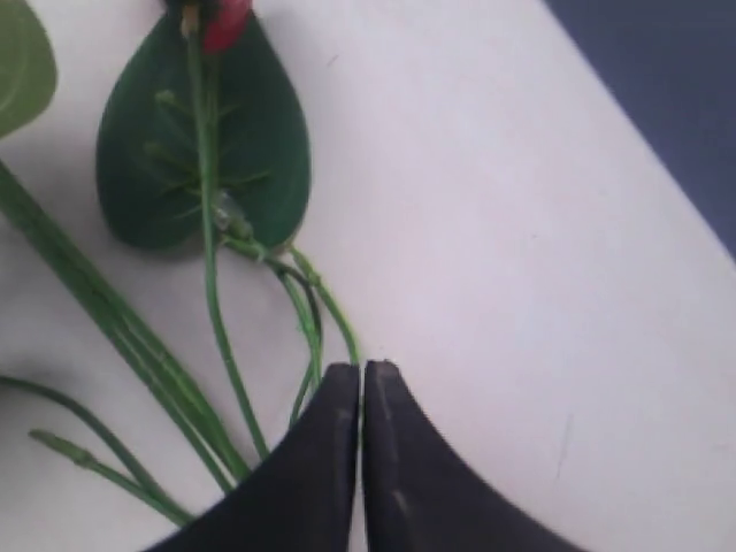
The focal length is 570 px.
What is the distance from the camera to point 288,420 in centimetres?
21.0

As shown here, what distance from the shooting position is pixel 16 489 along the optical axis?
0.178 m

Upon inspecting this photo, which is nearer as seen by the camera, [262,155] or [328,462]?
[328,462]

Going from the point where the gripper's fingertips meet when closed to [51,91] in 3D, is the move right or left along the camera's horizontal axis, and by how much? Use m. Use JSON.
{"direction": "left", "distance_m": 0.075}

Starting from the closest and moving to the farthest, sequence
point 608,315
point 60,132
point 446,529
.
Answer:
point 446,529 < point 60,132 < point 608,315

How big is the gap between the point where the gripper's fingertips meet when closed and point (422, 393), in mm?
115

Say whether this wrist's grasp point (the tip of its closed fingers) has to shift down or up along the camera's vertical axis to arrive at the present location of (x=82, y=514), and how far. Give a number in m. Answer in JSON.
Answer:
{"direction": "down", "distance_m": 0.052}

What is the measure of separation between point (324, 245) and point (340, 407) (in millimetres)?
129

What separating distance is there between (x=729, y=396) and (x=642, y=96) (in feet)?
0.517

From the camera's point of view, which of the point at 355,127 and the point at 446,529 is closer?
the point at 446,529

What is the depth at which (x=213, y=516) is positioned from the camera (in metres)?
0.065

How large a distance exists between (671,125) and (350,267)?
17.0 cm

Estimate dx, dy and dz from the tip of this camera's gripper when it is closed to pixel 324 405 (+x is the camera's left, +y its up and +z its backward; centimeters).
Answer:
(0.6, 0.6, 2.4)

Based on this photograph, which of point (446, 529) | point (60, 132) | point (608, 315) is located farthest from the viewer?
point (608, 315)

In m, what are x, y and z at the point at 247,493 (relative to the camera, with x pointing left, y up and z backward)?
(0.015, -0.030, -0.071)

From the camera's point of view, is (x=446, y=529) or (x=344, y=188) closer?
(x=446, y=529)

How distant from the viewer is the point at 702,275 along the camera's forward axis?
28.8 centimetres

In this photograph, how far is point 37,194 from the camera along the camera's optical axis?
0.187 metres

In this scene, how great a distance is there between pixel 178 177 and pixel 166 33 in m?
0.052

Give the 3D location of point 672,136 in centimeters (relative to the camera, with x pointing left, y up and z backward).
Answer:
(-14.5, 5.6, -27.2)

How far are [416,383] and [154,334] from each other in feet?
0.335

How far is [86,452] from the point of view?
0.185 metres

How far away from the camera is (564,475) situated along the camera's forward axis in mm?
252

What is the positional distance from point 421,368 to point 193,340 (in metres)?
0.090

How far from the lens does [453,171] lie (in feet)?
0.792

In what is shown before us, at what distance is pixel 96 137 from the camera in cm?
19.4

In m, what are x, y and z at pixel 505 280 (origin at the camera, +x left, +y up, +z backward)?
(-0.061, -0.011, -0.248)
